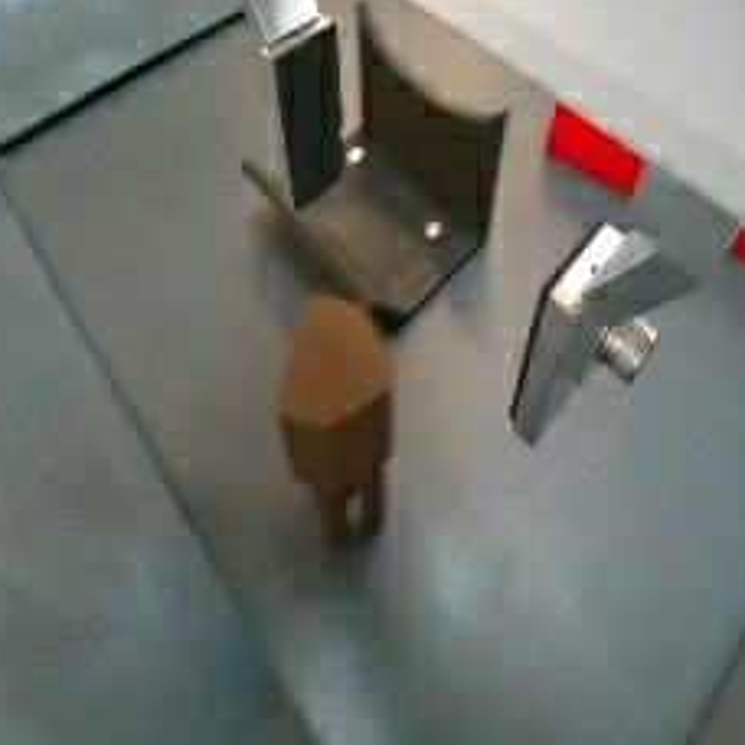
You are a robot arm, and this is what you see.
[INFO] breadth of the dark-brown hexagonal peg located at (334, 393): 3.8 centimeters
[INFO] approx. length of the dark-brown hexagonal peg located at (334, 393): 10.0 centimeters
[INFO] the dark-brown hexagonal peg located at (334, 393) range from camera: 17.2 centimeters
